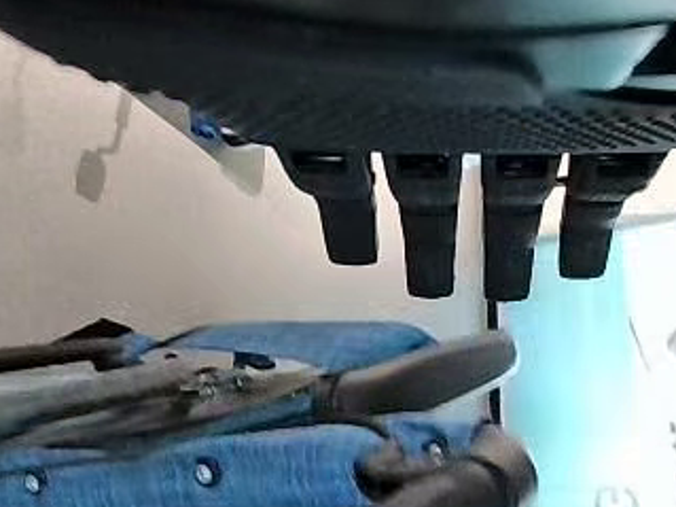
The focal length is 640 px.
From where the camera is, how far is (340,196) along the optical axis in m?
0.150

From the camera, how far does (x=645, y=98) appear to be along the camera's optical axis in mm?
68

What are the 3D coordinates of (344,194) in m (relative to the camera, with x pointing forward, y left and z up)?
(0.148, -0.002, 0.013)

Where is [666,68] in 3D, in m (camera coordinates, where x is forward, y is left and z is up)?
(0.062, -0.032, 0.018)

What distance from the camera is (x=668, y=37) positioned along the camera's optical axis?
0.056m

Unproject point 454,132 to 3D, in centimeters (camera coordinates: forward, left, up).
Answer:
(8.3, -1.5, 1.5)

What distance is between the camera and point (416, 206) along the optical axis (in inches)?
5.56

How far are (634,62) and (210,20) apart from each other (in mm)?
37

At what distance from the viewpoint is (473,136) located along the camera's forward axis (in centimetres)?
8.4

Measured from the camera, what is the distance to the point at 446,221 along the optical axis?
5.78 inches

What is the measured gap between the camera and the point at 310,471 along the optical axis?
0.298 meters

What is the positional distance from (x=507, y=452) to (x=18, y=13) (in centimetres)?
19.2

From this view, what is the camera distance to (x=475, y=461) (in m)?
0.190

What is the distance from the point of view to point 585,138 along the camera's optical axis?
82 millimetres
